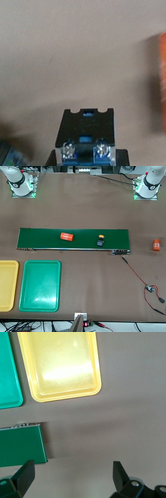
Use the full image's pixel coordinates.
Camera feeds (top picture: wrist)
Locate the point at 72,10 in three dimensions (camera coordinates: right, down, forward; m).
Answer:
(-0.008, -0.055, 0.202)

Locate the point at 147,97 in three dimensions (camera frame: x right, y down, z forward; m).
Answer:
(0.055, 0.012, 0.224)

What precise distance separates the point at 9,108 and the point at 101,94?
7.6 cm

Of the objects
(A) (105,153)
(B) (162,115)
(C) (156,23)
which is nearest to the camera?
(A) (105,153)

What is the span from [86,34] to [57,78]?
0.043 meters

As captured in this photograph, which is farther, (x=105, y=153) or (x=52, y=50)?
(x=52, y=50)

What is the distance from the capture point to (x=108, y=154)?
5.37 inches

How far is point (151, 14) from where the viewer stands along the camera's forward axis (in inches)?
7.99

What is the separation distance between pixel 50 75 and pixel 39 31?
1.43 inches

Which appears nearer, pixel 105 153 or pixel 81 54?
pixel 105 153

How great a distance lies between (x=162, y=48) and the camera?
18.9 cm

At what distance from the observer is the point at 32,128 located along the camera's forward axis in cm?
23.3

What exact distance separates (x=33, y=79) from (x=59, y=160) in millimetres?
94

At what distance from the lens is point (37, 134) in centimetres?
23.4

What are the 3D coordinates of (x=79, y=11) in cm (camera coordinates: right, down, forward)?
(-0.2, -5.5, 20.2)

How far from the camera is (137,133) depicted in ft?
0.768

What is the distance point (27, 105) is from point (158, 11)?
0.129 meters

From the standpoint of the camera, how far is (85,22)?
20.5 centimetres

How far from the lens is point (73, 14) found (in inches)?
7.99

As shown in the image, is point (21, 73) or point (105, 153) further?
point (21, 73)

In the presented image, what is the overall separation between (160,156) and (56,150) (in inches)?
5.33

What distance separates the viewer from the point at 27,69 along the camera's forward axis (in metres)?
0.216

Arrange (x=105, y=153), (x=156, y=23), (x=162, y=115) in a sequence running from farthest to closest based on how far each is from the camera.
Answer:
(x=162, y=115) → (x=156, y=23) → (x=105, y=153)
